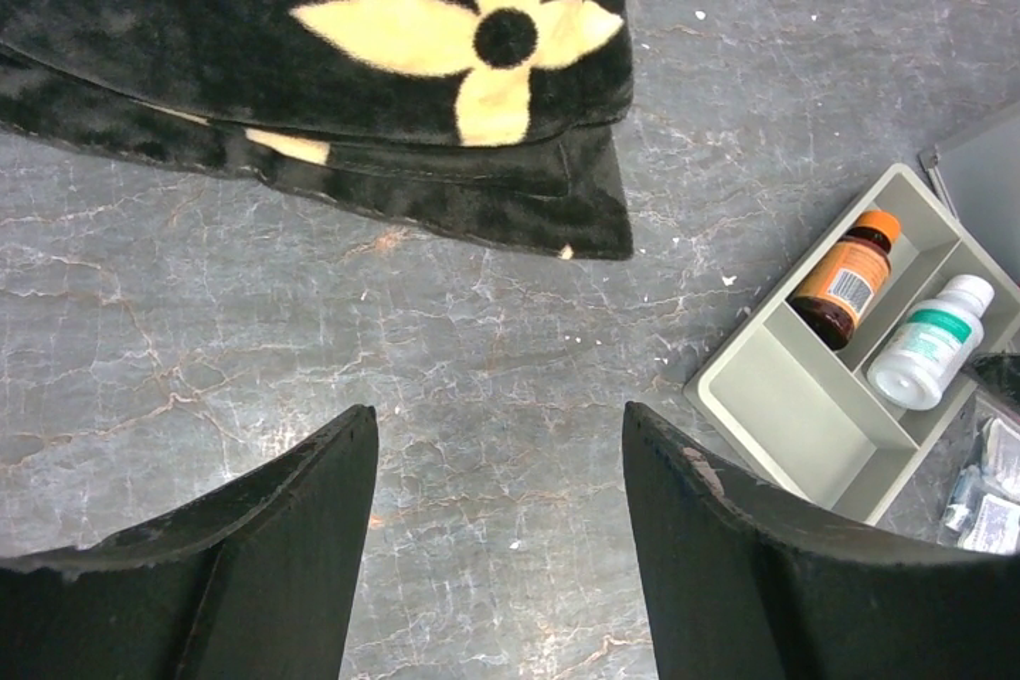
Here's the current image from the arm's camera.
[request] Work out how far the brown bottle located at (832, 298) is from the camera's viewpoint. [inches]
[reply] About 15.1 inches from the camera.
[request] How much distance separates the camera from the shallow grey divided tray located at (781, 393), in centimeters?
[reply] Estimated at 41.4 centimeters.
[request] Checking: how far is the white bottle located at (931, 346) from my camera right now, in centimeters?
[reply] About 38.7 centimeters.
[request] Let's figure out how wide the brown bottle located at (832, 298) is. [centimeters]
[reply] 3.9 centimeters
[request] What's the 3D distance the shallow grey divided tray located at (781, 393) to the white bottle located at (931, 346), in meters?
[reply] Just about 0.094 meters.
